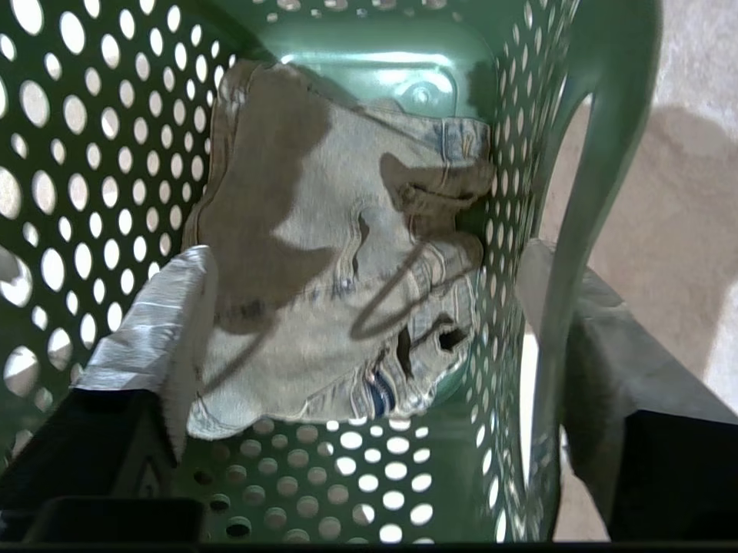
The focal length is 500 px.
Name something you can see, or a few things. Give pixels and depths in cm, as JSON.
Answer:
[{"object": "clothes", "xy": [332, 254], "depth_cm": 36.9}]

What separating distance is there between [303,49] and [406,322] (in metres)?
0.228

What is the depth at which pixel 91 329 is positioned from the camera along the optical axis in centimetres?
21.7

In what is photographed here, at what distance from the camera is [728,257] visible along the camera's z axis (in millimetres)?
420

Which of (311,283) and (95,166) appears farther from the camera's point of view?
(311,283)

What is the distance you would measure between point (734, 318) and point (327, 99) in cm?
37.2

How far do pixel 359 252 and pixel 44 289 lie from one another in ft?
0.737

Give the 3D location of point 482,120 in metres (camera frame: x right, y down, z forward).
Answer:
(0.086, -0.119, 0.386)

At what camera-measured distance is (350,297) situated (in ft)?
1.193

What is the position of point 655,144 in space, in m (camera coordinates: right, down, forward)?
(0.231, -0.107, 0.419)

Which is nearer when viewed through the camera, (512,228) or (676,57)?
(512,228)

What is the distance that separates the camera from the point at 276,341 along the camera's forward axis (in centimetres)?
33.6

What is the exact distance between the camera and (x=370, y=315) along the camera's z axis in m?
0.364

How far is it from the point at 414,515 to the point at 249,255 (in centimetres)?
20.7

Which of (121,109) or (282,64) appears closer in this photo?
(121,109)

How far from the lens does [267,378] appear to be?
12.76 inches

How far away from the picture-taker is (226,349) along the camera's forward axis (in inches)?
12.57

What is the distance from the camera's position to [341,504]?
327 millimetres
